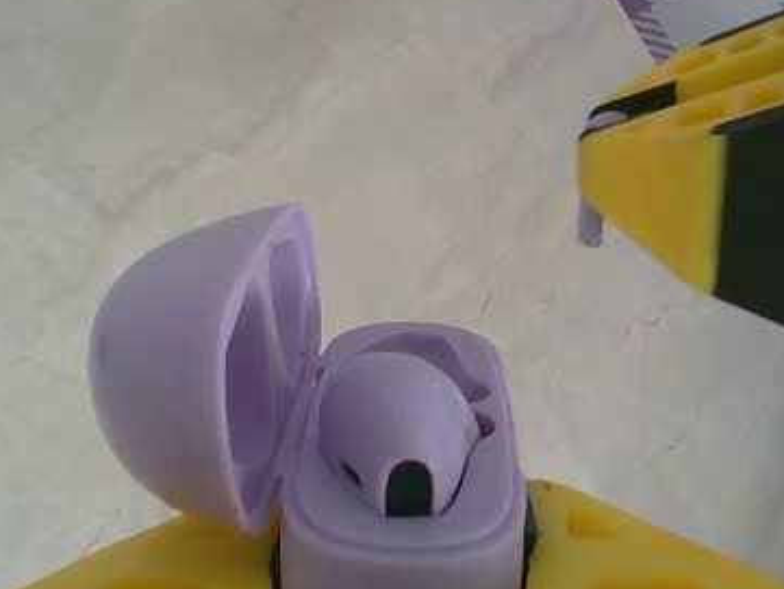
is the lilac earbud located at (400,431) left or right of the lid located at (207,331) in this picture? right
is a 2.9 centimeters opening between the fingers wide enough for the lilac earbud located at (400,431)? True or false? true
